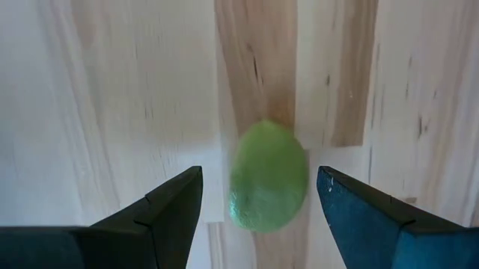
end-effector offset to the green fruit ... 0.003 m right, 0.006 m down, 0.003 m forward.
